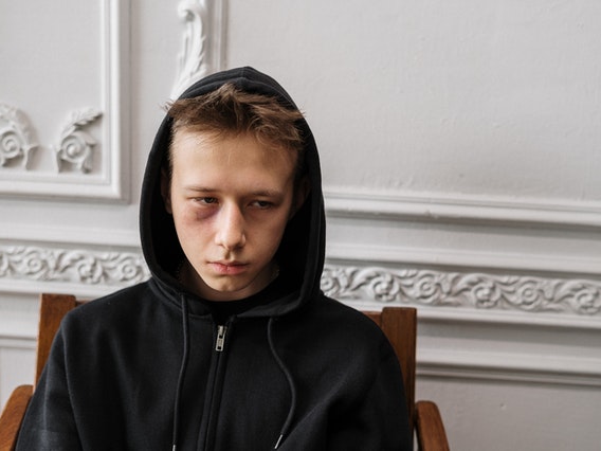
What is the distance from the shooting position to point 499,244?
1491mm

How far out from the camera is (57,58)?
4.76ft

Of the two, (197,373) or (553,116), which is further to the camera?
(553,116)

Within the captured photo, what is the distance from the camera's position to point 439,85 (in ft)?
4.68

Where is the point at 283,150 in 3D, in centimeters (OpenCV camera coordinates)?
(-3, -11, 107)

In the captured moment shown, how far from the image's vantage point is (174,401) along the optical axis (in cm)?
118

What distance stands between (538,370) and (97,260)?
0.95 meters

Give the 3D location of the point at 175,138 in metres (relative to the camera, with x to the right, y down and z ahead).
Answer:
(-0.19, -0.13, 1.10)

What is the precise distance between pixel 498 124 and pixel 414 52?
0.22 metres

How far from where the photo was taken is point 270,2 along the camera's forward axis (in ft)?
4.61

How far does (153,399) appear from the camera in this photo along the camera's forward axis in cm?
119

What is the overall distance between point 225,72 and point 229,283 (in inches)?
12.8

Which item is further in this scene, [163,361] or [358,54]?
[358,54]

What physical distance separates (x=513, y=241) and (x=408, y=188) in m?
0.24

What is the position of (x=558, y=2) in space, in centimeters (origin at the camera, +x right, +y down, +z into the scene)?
(49, -43, 138)

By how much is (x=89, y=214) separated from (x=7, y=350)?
368 millimetres

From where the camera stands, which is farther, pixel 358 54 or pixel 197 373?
pixel 358 54

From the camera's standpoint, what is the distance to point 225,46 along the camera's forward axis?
4.68 feet

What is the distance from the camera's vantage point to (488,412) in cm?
157

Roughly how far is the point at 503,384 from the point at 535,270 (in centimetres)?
27

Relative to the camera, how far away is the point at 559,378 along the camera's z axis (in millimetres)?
1542
